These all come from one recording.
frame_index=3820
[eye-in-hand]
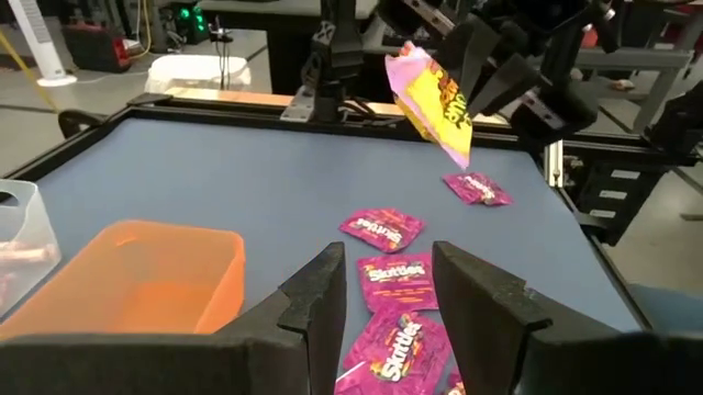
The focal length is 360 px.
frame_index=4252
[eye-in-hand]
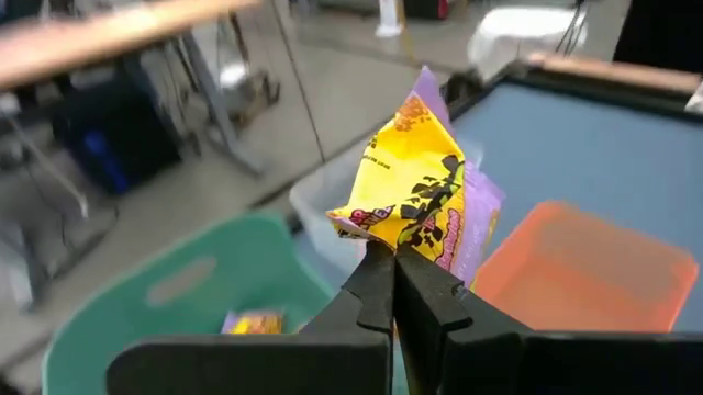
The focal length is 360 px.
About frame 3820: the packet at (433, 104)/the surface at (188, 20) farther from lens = The surface at (188, 20).
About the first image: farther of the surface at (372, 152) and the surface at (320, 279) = The surface at (372, 152).
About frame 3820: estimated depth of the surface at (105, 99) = 2893 mm.
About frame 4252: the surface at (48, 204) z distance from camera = 2224 mm.
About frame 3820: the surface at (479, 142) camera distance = 623 mm.
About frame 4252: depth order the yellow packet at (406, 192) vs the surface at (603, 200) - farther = The surface at (603, 200).
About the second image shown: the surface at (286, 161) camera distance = 2234 mm.
